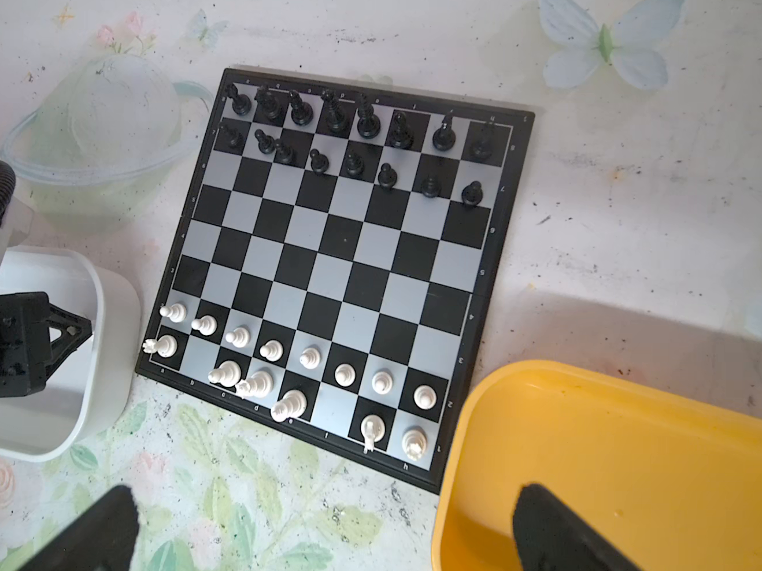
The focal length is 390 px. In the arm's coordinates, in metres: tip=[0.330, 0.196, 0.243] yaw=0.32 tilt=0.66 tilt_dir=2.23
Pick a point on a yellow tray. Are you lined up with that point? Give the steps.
Yellow tray: at (747, 508)
Where the gripper would land if it went straight down: (392, 394)
Offset right in the picture ≈ 0.228 m
Offset up in the picture ≈ -0.064 m
Picture right, in the arm's axes = (cos(yaw), sin(yaw)) = (cos(0.32), sin(0.32)) = (0.949, 0.315)
Picture up, in the arm's axes = (-sin(yaw), cos(yaw)) = (-0.315, 0.949)
Move = offset right · picture right + offset up · picture up = 0.228 · (0.949, 0.315) + (-0.064) · (-0.315, 0.949) = (0.237, 0.011) m
Goal = tip + move = (0.330, 0.196) + (0.237, 0.011) = (0.567, 0.207) m
Length of the move = √(0.237² + 0.011²) = 0.237 m
Lined up (within 0.02 m)? 0.237 ≥ 0.02, so no
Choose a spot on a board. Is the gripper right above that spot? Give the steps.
Board: at (354, 268)
Where the gripper would land if it went straight down: (392, 394)
Offset right in the picture ≈ -0.028 m
Offset up in the picture ≈ 0.095 m
Picture right, in the arm's axes = (cos(yaw), sin(yaw)) = (cos(0.32), sin(0.32)) = (0.949, 0.315)
Picture up, in the arm's axes = (-sin(yaw), cos(yaw)) = (-0.315, 0.949)
Move = offset right · picture right + offset up · picture up = -0.028 · (0.949, 0.315) + 0.095 · (-0.315, 0.949) = (-0.056, 0.081) m
Goal = tip + move = (0.330, 0.196) + (-0.056, 0.081) = (0.274, 0.277) m
Length of the move = √((-0.056)² + 0.081²) = 0.098 m
Lined up (within 0.02 m)? 0.098 ≥ 0.02, so no
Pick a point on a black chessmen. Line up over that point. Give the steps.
Black chessmen: at (299, 109)
Where the gripper would land if it went straight down: (392, 394)
Offset right in the picture ≈ -0.071 m
Offset up in the picture ≈ 0.227 m
Picture right, in the arm's axes = (cos(yaw), sin(yaw)) = (cos(0.32), sin(0.32)) = (0.949, 0.315)
Picture up, in the arm's axes = (-sin(yaw), cos(yaw)) = (-0.315, 0.949)
Move = offset right · picture right + offset up · picture up = -0.071 · (0.949, 0.315) + 0.227 · (-0.315, 0.949) = (-0.139, 0.193) m
Goal = tip + move = (0.330, 0.196) + (-0.139, 0.193) = (0.191, 0.389) m
Length of the move = √((-0.139)² + 0.193²) = 0.238 m
Lined up already (within 0.02 m)? 0.238 ≥ 0.02, so no
